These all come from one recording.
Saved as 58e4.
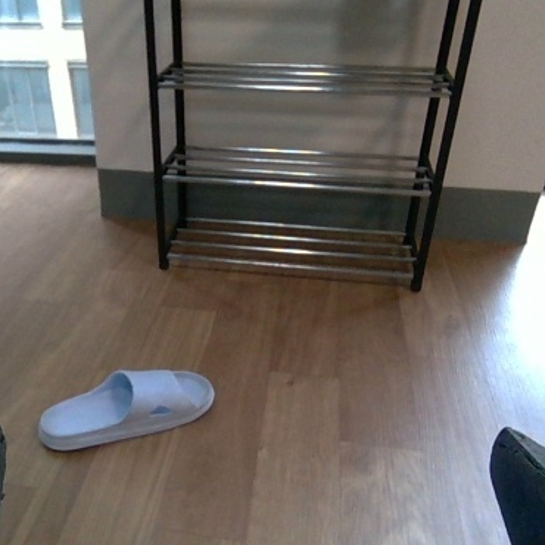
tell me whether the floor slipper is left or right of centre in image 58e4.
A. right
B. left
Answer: B. left
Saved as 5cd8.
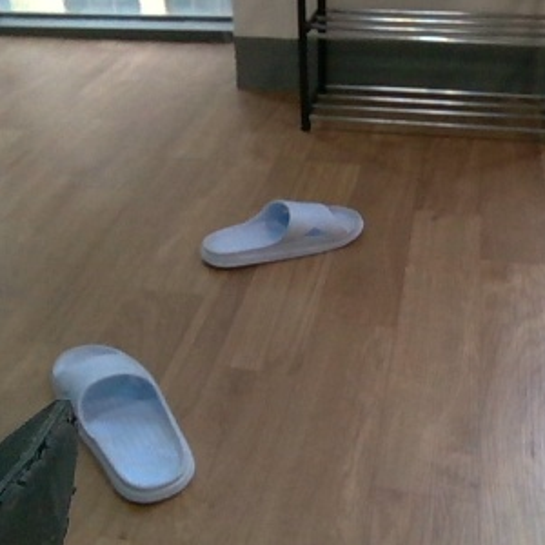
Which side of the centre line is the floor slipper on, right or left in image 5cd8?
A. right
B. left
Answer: B. left
